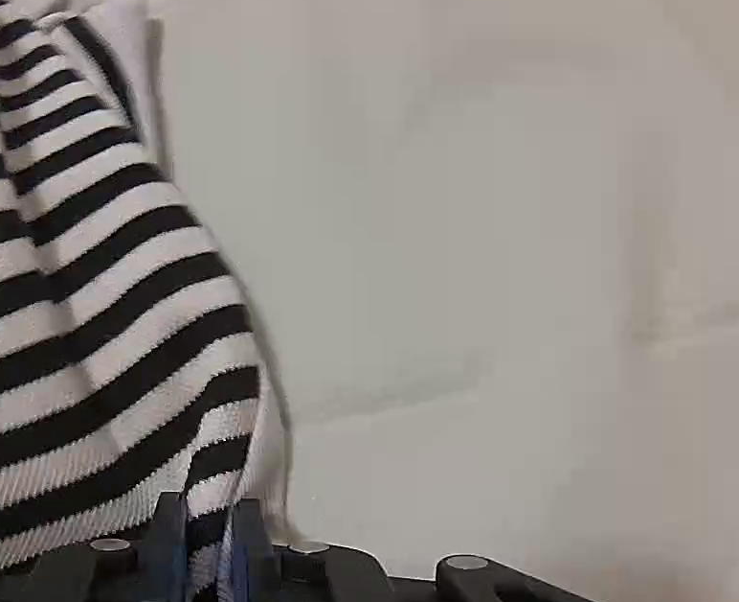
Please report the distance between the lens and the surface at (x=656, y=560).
about 18.4 cm
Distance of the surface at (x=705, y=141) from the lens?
about 25.1 cm
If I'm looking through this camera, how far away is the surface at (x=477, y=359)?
about 20.7 cm
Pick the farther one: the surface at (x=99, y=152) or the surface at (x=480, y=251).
the surface at (x=480, y=251)
